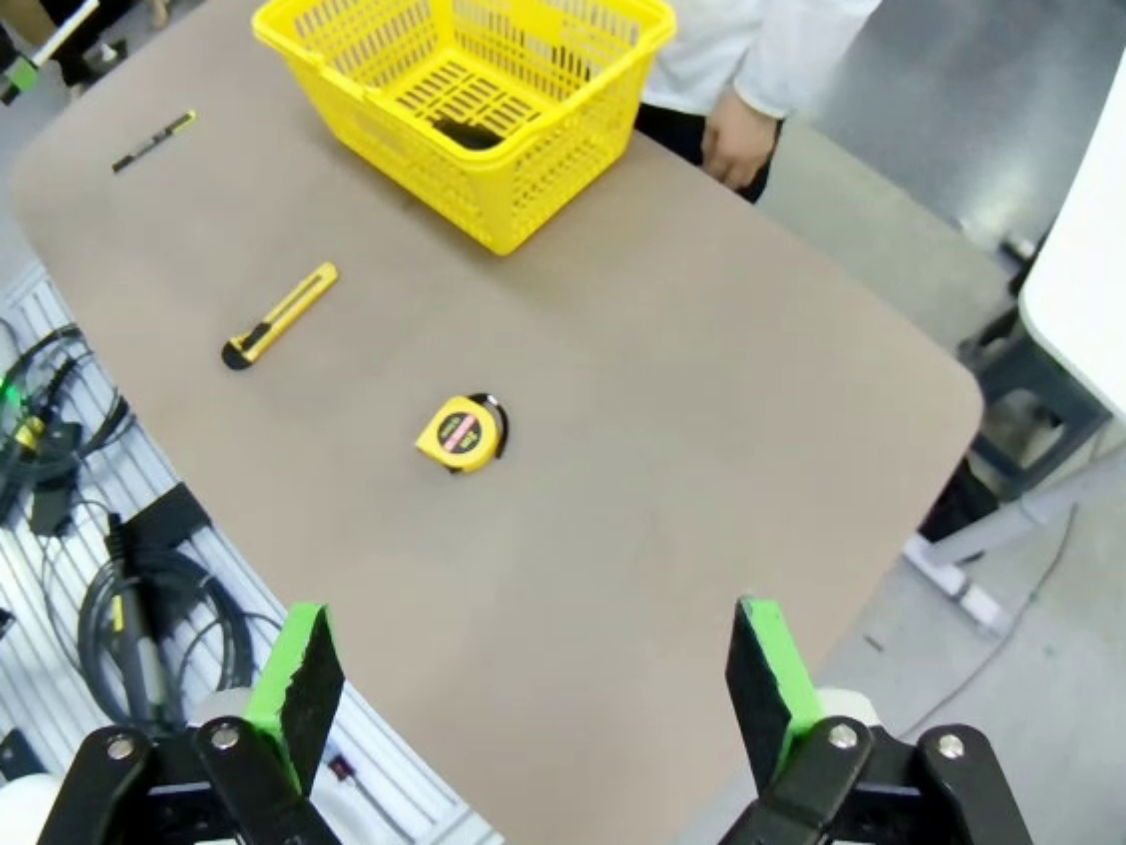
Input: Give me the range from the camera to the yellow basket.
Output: about 790mm
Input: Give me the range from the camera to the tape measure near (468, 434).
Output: about 611mm
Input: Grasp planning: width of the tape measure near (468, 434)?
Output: about 64mm
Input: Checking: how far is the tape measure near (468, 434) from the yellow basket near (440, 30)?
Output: about 505mm
